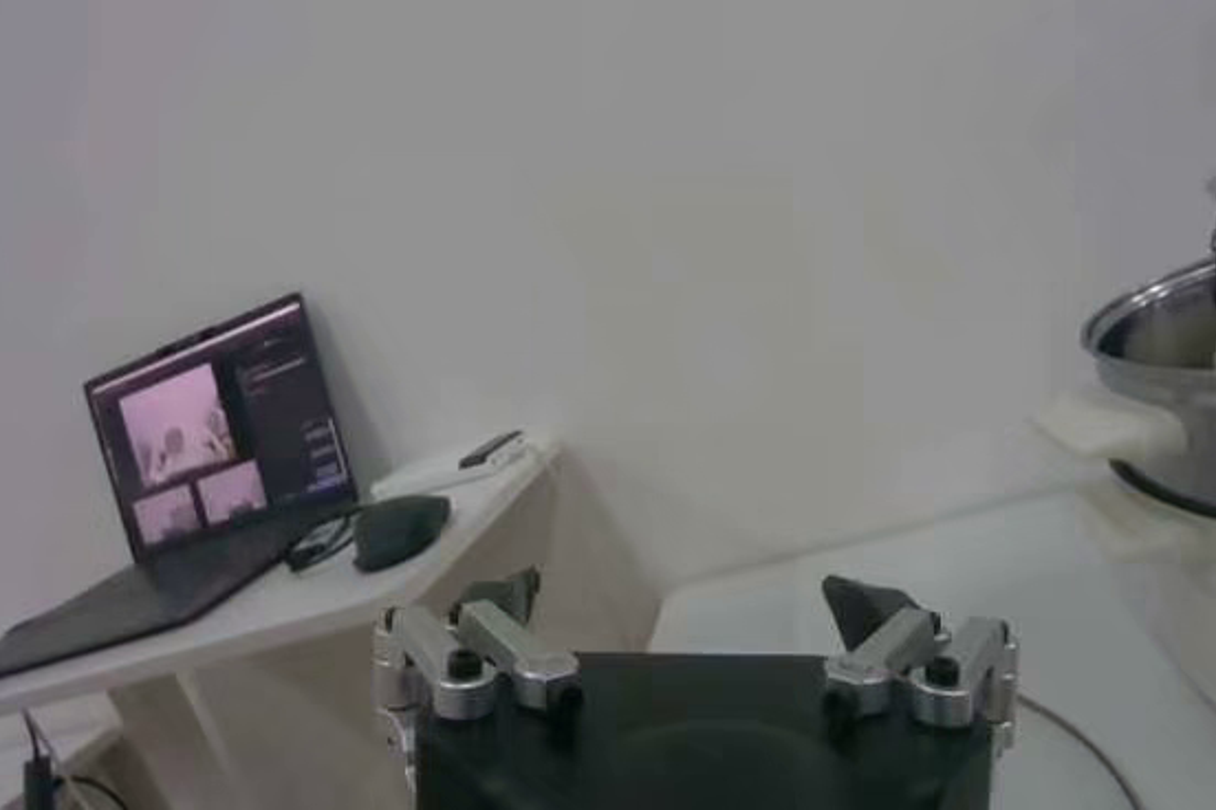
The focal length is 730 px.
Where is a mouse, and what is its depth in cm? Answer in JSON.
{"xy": [399, 527], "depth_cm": 57.0}
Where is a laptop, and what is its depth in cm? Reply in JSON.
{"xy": [214, 412], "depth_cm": 87.3}
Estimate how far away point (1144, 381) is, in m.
0.352
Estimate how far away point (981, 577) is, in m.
0.621
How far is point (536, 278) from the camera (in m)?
0.775
